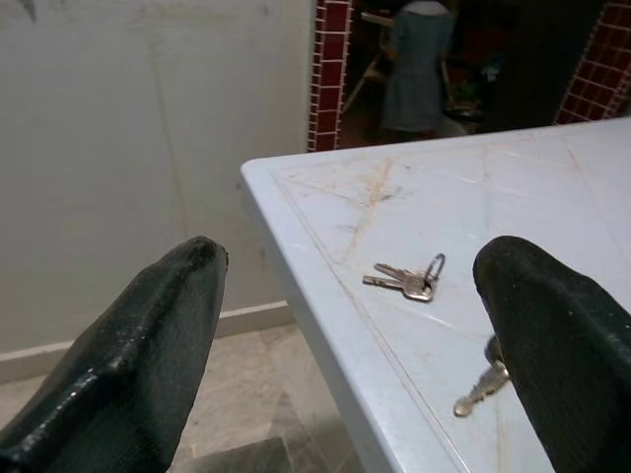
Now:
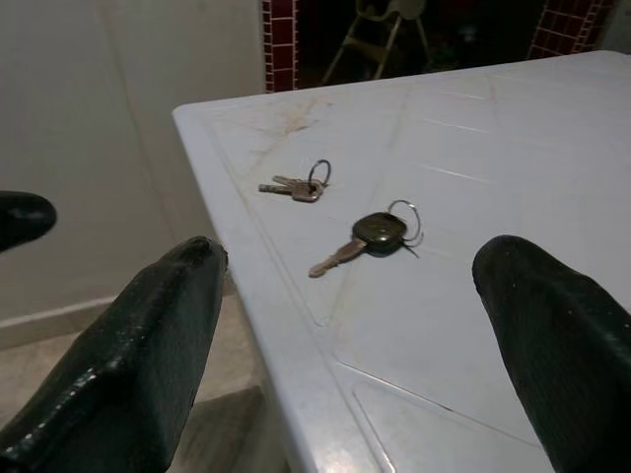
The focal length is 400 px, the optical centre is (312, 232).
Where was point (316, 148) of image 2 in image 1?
[410, 225]
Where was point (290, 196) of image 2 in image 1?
[401, 293]
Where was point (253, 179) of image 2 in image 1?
[353, 266]
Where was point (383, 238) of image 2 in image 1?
hidden
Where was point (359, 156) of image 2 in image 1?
[460, 238]
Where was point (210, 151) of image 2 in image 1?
[295, 224]
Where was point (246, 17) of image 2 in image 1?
[294, 55]
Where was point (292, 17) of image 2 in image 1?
[341, 58]
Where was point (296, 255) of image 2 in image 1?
[432, 382]
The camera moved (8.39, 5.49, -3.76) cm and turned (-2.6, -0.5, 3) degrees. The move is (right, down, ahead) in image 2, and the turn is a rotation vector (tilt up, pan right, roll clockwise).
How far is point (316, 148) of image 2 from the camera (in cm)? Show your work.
Match in image 1: (410, 225)
Lens distortion: small
Without the rotation = (410, 225) rotated by (2.6, 0.5, -3) degrees = (413, 202)
Shift in x = 413 − 316 = 97 px
Pixels from centre = 413 − 312 = 101 px
Depth = (focal length × move right − pixels from centre × move ahead) ÷ shift = (400 × 8.39 − 101 × (-3.76)) ÷ 97 = (3356 − (-379.76)) ÷ 97 = 3735.76 ÷ 97 = 38.5 cm
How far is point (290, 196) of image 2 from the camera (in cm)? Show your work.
Match in image 1: (401, 293)
Lens distortion: small
Without the rotation = (401, 293) rotated by (2.6, 0.5, -3) degrees = (407, 270)
Shift in x = 407 − 290 = 117 px
Pixels from centre = 407 − 312 = 95 px
Depth = (focal length × move right − pixels from centre × move ahead) ÷ shift = (400 × 8.39 − 95 × (-3.76)) ÷ 117 = (3356 − (-357.2)) ÷ 117 = 3713.2 ÷ 117 = 31.7 cm
